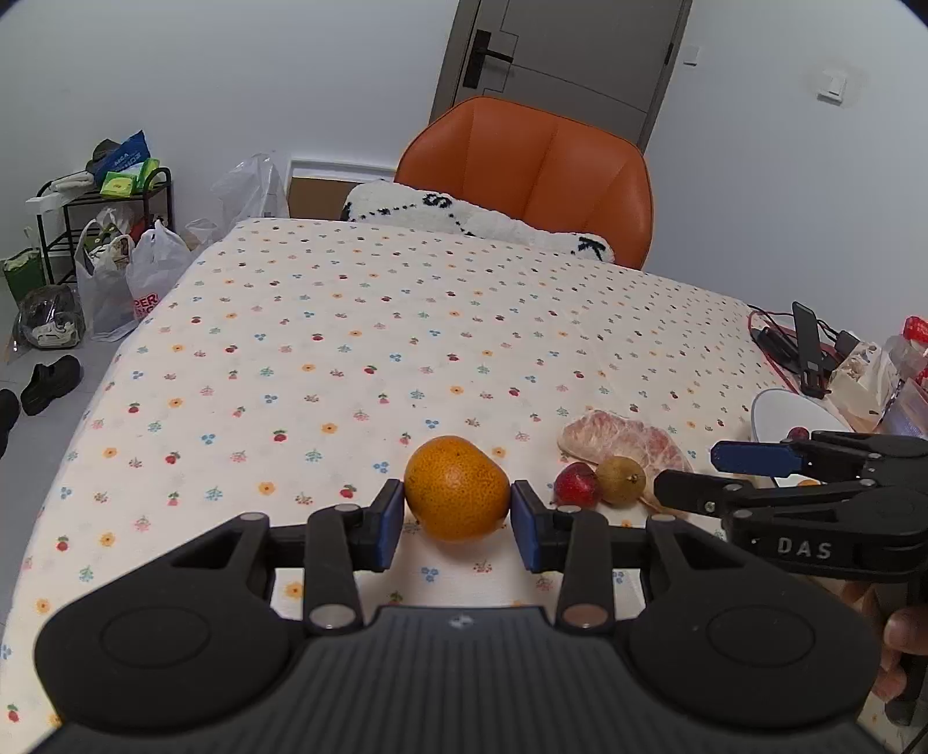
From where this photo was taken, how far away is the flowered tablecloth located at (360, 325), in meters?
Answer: 0.286 m
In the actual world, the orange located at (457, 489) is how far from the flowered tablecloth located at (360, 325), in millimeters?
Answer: 178 mm
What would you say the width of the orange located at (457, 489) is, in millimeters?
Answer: 34 mm
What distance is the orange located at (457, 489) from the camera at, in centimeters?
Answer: 14.0 cm
